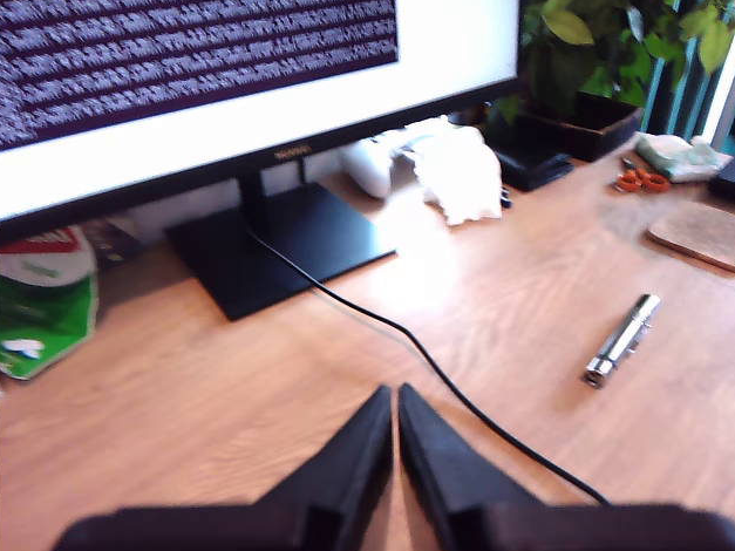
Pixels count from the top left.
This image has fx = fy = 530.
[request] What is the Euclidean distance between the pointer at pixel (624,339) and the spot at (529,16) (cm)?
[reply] 40.6 centimeters.
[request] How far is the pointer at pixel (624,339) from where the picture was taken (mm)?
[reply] 391 millimeters.
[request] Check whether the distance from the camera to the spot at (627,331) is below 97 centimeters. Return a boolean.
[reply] True
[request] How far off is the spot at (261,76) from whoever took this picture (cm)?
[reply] 41.2 centimeters.
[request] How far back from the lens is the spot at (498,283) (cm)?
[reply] 48.0 centimeters.
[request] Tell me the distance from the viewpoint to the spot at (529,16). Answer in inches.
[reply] 24.0 inches.
